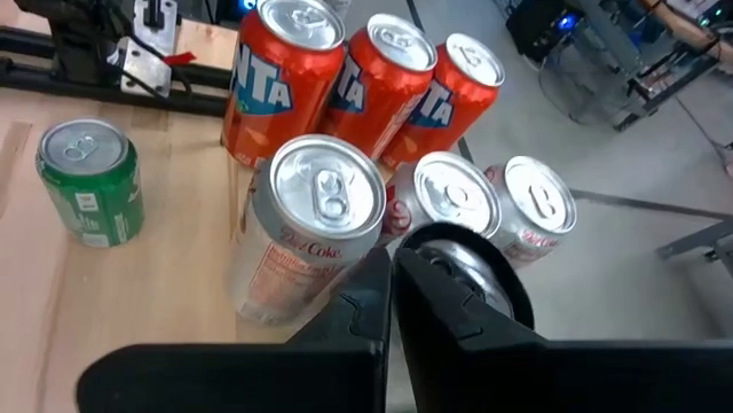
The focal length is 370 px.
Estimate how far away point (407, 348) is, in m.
0.091
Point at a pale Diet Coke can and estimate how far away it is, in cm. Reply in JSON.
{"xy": [441, 191], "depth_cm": 19.2}
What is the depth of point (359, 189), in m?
0.170
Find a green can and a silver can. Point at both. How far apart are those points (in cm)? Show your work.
Green can: pixel (87, 166), depth ≈ 26.9 cm
Silver can: pixel (314, 207), depth ≈ 15.5 cm
Offset across the image ≈ 18.3 cm
Depth offset = 26.9 - 15.5 = 11.4 cm
Distance = √(offset across the image² + depth offset²) = √(18.3² + 11.4²) = 21.6 cm
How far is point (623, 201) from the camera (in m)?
2.408
